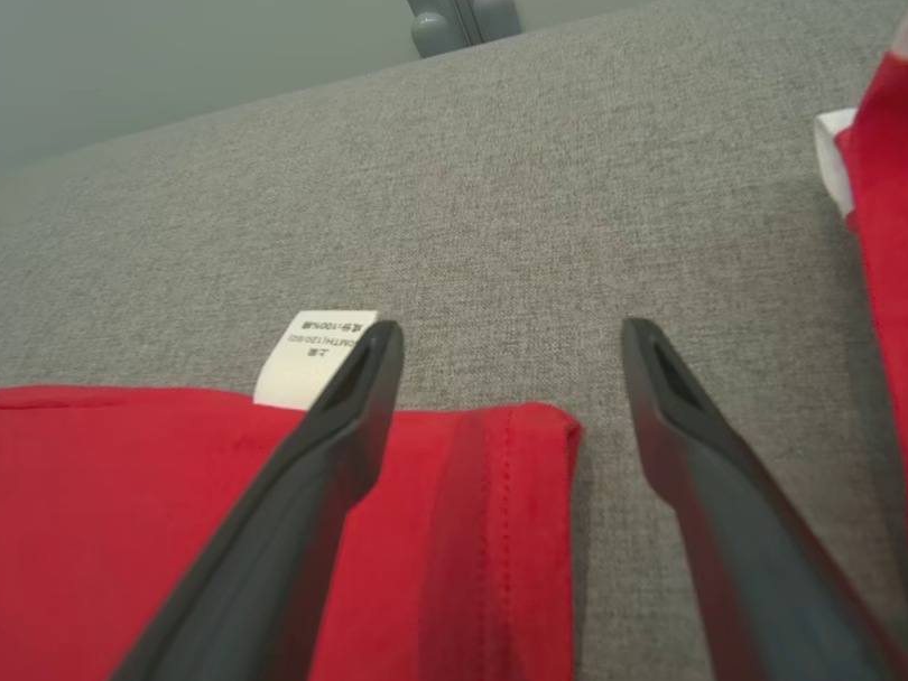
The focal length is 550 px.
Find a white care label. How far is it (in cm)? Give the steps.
Position in the image: (323, 334)
Endpoints: (271, 404), (341, 310)
Apparent size = √((341 - 271)² + (404 - 310)²) = 117 px
Real size ≈ 3.3 cm
Distance from the camera = focal length × real size / apparent size = 550 × 3.3 / 117 = 15.5 cm
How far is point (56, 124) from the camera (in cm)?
61.5
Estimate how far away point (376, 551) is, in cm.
12.3
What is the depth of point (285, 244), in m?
0.196
